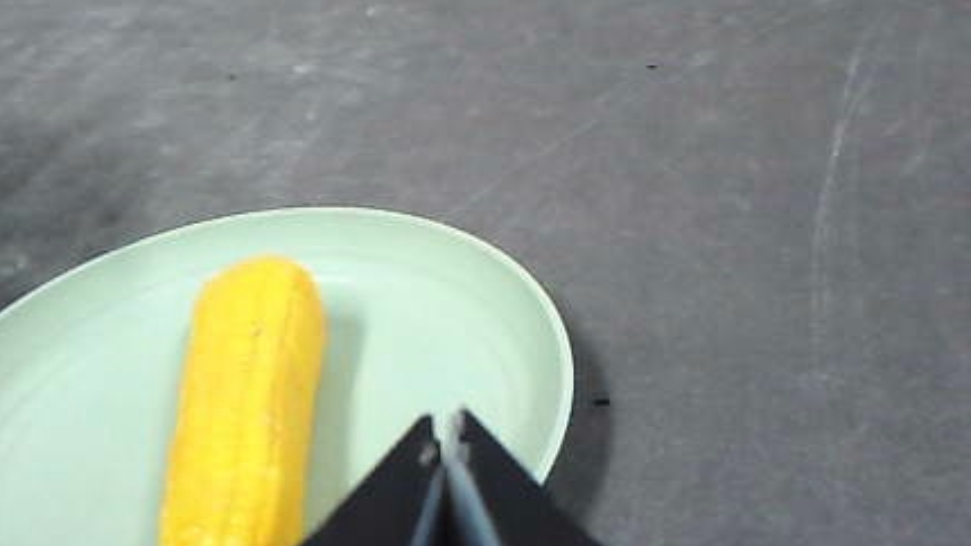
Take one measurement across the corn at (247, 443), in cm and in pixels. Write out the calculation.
True size ≈ 3.4 cm
Endpoints: (175, 434), (305, 451)
Size in pixels = √((305 - 175)² + (451 - 434)²) = 131 px
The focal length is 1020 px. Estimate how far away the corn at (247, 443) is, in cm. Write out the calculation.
Distance from the camera = focal length · true size / size in pixels = 1020 · 3.4 / 131 = 26.5 cm
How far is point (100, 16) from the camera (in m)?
0.670
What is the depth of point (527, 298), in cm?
32.3
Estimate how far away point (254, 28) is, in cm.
62.2
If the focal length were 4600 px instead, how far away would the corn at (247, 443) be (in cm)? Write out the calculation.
Distance from the camera = focal length · true size / size in pixels = 4600 · 3.4 / 131 = 119.4 cm
